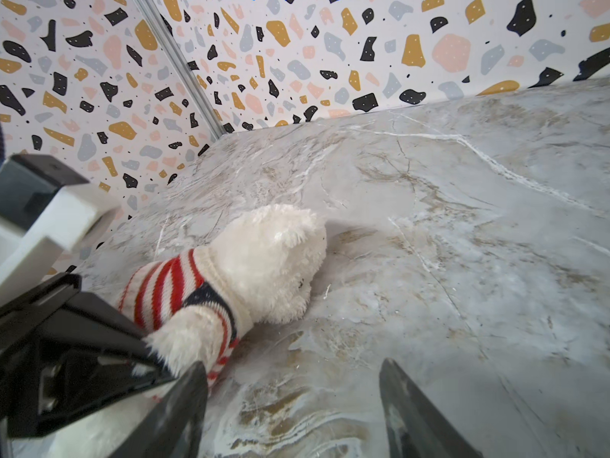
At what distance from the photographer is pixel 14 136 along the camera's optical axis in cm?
52.4

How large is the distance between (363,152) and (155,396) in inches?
16.13

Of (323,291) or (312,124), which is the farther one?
(312,124)

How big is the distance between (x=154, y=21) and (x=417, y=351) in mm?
935

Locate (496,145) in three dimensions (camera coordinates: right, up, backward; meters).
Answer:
(0.244, 0.100, -0.340)

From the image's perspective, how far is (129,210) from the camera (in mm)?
707

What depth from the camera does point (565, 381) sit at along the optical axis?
0.568 ft

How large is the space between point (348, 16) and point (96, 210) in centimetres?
54.3

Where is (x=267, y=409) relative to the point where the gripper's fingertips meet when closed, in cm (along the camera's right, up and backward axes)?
(-2.7, -9.7, -12.9)

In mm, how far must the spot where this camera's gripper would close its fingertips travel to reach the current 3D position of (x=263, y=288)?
135

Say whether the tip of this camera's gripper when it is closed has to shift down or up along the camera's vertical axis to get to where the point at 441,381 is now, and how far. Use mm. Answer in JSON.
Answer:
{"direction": "down", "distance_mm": 55}

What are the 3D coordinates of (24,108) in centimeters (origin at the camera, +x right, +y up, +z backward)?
(-61.3, 24.7, -53.1)

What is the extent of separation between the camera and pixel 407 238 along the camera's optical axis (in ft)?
0.957

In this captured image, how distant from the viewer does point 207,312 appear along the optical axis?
0.628 feet

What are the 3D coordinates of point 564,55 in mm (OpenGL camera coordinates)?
(374, 235, -388)

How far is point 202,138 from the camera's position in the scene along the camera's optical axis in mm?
849

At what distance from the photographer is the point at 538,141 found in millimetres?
319

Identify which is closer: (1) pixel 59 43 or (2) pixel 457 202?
(2) pixel 457 202

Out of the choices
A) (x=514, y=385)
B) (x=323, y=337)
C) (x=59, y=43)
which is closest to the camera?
(x=514, y=385)

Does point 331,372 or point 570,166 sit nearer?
point 331,372

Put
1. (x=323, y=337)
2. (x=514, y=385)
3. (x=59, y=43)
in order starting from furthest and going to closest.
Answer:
(x=59, y=43), (x=323, y=337), (x=514, y=385)

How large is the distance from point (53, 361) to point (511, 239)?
35.4 cm

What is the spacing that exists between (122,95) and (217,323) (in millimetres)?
751

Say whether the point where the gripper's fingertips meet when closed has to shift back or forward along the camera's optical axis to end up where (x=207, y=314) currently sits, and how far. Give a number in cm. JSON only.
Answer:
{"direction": "forward", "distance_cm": 9.5}

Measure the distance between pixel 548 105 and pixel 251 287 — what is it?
0.439 meters

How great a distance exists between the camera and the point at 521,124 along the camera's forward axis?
0.349 meters

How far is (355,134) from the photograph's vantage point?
500mm
